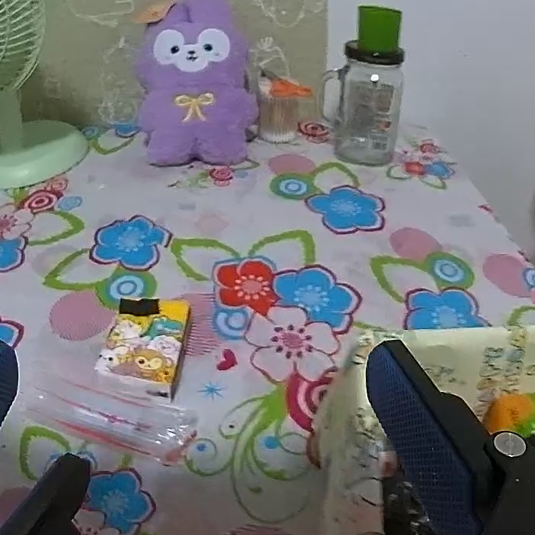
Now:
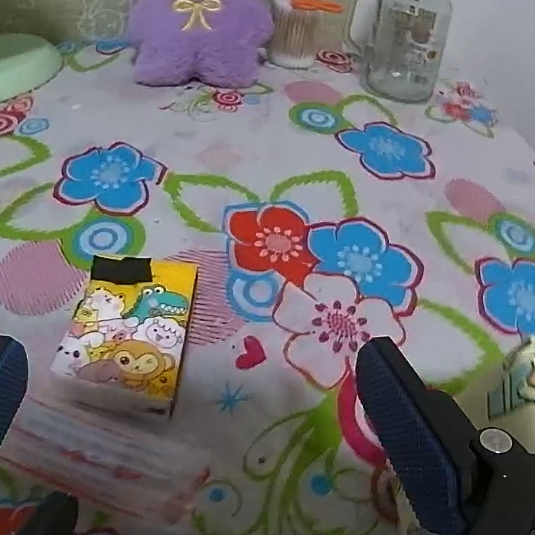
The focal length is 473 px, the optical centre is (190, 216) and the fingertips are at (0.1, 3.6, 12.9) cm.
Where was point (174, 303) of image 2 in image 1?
[174, 326]
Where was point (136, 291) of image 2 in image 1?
[149, 320]
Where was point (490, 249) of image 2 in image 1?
[422, 282]
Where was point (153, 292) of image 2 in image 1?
[160, 320]
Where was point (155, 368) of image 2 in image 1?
[160, 366]
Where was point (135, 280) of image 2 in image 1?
[148, 313]
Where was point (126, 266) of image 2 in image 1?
[142, 305]
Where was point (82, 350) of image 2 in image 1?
[114, 357]
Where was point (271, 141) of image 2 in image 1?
[252, 209]
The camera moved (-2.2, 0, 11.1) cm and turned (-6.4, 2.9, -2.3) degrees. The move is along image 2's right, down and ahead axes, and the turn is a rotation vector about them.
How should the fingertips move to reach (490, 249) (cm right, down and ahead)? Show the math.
In image 1: (422, 282)
Lens distortion: too large to triangulate
Depth ≈ 26.6 cm
Right of the camera ≈ 19.8 cm
Down from the camera ≈ 2.2 cm
Offset = (right, down, depth) - fingertips = (19.8, 2.2, 26.6) - (0.1, 3.6, 12.9) = (19.7, -1.4, 13.7) cm
Is that point where the fingertips would close? no
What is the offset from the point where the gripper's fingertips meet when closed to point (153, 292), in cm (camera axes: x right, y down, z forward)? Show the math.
In image 1: (160, 320)
Lens distortion: too large to triangulate
Depth ≈ 20.7 cm
Right of the camera = (x - centre x) × depth / focal length = (153 - 190) × 20.7 / 473 = -1.6 cm
Down from the camera = (y - centre y) × depth / focal length = (292 - 216) × 20.7 / 473 = 3.3 cm
Offset = (right, down, depth) - fingertips = (-1.6, 3.3, 20.7) - (0.1, 3.6, 12.9) = (-1.7, -0.3, 7.8) cm
Is that point where the fingertips would close? no
